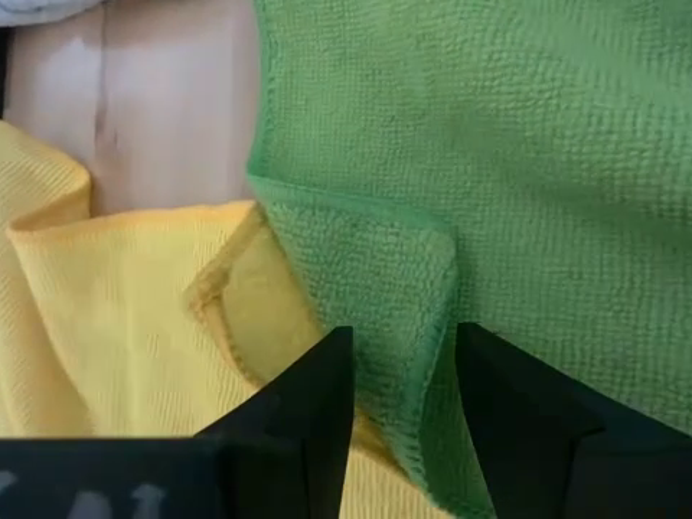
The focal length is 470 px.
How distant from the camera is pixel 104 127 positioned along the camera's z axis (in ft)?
0.690

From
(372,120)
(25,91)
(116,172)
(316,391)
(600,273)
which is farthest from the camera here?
(25,91)

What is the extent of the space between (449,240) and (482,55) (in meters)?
0.041

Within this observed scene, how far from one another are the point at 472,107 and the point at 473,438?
0.232 feet

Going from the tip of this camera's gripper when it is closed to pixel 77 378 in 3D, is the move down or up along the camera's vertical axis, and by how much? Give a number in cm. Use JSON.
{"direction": "down", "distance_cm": 2.9}

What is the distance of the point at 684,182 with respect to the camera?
0.076 metres

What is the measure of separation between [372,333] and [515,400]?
45 mm

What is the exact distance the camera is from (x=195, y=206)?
17.0cm

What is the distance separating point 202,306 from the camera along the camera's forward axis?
0.526ft

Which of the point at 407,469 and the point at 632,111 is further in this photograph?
the point at 407,469

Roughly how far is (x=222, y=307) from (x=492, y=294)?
0.292 feet

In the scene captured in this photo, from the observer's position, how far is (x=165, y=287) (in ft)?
0.567

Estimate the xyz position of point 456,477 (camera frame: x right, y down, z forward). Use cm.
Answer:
(2.5, 5.0, 10.6)

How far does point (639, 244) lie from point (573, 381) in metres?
0.034

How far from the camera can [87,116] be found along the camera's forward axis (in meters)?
0.220

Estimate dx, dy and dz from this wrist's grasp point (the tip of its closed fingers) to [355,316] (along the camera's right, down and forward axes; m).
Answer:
(-0.011, -0.006, 0.007)

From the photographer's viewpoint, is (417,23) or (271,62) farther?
(271,62)

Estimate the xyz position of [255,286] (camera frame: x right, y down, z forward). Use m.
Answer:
(-0.028, 0.008, 0.148)

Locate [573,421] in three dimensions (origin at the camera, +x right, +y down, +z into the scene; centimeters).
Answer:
(3.0, 2.1, 6.0)

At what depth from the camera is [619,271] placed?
0.091 meters

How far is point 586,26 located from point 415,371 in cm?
8.1

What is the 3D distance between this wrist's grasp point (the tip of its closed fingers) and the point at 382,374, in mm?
8

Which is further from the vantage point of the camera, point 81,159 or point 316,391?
point 81,159

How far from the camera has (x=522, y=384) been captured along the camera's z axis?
73 mm

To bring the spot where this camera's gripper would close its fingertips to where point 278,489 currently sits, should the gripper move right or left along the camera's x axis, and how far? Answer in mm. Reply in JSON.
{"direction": "left", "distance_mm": 20}

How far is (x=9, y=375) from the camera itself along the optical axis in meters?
0.192

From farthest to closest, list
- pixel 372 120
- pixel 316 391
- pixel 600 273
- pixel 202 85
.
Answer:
pixel 202 85 → pixel 372 120 → pixel 600 273 → pixel 316 391
